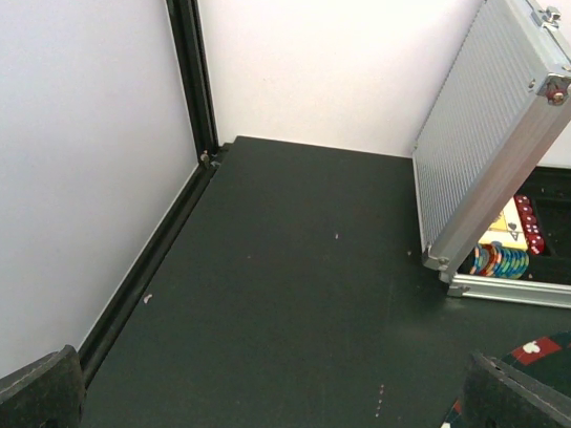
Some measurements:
**How far is the case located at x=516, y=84 from me, looking through this camera?**
Approx. 29.9 cm.

**Would you need to slide right to line up with the case? Write 1 for yes and 0 for no.**
1

**Looking at the wrist camera feed, what's the up/down separation between the case and the gripper's pointing line?**
4.2 cm up.

